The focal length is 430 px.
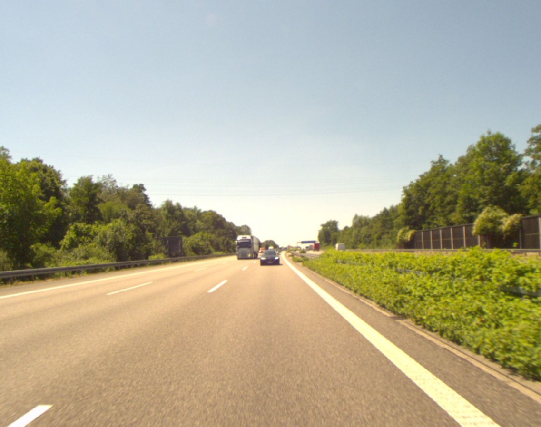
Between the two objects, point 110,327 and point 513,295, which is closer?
point 513,295

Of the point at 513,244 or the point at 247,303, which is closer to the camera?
the point at 247,303

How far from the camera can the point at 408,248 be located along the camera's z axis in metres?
79.7

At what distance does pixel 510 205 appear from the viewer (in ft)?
173

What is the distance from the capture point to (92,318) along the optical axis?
428 inches

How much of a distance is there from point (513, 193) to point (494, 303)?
164 ft

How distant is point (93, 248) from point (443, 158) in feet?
175

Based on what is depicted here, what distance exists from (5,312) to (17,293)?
704 centimetres

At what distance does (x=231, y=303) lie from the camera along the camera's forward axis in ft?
43.0

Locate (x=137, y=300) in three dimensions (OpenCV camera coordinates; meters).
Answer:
(-4.58, 3.02, 14.63)

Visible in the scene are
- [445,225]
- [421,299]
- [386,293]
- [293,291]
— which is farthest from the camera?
[445,225]

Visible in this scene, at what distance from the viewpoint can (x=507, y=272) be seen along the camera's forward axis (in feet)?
28.1

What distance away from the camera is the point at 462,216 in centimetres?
5730

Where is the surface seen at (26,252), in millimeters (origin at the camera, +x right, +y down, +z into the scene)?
(-17016, 2823, 29956)

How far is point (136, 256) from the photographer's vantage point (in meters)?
49.4

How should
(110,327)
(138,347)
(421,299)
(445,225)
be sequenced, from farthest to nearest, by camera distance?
(445,225), (421,299), (110,327), (138,347)

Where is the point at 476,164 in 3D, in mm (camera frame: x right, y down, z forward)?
(23814, -5432, 51162)

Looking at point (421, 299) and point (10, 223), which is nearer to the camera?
point (421, 299)

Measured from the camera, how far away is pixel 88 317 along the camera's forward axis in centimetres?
1079

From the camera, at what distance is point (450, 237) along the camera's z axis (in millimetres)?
60270

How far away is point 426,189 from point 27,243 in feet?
208

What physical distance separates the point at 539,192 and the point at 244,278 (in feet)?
112

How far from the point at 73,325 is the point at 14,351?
7.67 ft
